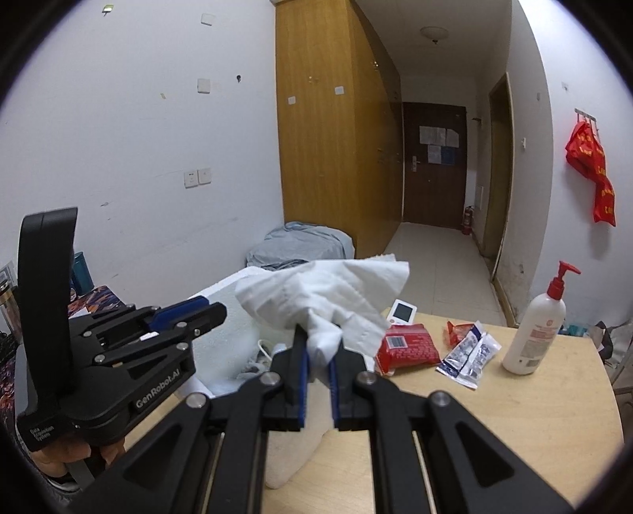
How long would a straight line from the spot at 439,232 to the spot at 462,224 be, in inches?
Roughly 18.7 in in a straight line.
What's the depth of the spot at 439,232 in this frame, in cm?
It's 336.0 cm away.
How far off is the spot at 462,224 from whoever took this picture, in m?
Maybe 3.338 m.
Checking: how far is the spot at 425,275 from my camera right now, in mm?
Looks like 2174 mm.
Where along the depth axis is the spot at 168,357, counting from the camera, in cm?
Its depth is about 10.4 cm.
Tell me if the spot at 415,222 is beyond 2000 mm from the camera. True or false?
True
